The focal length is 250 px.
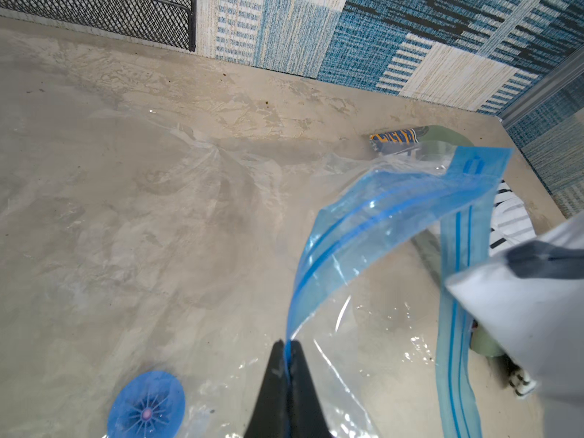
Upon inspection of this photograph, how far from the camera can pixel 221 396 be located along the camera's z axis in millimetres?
212

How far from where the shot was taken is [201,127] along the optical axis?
0.329 m

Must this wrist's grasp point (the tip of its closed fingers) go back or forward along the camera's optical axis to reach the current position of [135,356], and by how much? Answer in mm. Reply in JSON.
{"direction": "forward", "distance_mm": 109}

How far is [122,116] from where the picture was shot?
29.9 cm

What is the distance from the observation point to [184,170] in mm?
293

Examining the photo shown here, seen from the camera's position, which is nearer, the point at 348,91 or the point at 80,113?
the point at 80,113

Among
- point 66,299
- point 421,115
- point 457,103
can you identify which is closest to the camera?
point 66,299

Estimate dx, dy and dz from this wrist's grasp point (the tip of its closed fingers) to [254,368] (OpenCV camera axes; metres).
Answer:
(-0.033, 0.081, 0.133)

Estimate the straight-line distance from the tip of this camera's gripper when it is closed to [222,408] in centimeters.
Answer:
16.2

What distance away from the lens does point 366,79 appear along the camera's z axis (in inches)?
19.75

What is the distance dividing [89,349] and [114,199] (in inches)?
5.24

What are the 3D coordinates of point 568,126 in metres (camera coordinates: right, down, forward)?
(0.620, -0.194, 0.551)

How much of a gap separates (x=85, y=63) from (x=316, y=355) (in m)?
0.447

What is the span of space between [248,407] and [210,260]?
0.129 m

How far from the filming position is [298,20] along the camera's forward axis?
1.266ft

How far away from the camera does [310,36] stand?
410 mm

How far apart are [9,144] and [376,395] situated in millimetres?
449

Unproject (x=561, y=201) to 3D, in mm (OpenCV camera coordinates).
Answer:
(615, -38, 567)

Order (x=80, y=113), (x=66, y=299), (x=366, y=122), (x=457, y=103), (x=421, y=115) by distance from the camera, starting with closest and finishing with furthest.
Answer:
(x=66, y=299), (x=80, y=113), (x=366, y=122), (x=421, y=115), (x=457, y=103)

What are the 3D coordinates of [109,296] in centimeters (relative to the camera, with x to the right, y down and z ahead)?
(-16.3, 6.4, 21.7)

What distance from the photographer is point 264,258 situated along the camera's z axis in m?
0.278

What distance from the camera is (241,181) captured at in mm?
312

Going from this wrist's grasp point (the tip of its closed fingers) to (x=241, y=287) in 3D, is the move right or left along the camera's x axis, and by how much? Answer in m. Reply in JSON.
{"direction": "left", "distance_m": 0.052}

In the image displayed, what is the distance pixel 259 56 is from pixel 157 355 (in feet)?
1.422

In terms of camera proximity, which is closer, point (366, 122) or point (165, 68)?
point (165, 68)

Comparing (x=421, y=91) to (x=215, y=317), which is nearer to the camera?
(x=215, y=317)

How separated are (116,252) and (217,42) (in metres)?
0.337
